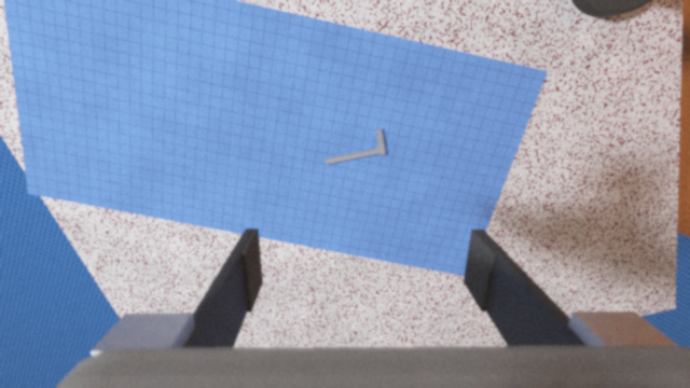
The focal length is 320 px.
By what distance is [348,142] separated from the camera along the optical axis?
0.369 m

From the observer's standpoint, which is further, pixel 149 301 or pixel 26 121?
pixel 149 301

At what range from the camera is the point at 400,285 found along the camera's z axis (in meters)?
0.433

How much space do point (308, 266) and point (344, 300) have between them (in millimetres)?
70

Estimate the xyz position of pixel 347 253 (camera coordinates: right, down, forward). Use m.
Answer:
(0.003, 0.077, 0.416)

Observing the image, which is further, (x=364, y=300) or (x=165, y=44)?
(x=364, y=300)

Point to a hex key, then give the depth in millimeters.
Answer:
[361,153], 365 millimeters

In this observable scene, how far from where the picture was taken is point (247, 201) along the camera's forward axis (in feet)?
1.292

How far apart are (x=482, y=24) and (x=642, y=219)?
0.312 meters

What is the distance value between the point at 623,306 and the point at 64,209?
2.446 feet

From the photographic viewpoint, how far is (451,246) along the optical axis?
41.0cm

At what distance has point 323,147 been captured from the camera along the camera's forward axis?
14.60 inches

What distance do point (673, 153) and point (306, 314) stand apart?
48.8 cm

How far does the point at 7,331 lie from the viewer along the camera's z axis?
162.8cm

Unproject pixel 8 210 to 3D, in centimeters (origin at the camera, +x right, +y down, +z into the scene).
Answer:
(-147.7, 7.3, 140.9)

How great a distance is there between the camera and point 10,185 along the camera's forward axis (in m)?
1.371

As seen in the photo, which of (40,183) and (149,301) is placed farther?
(149,301)

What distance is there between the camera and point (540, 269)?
1.384 feet
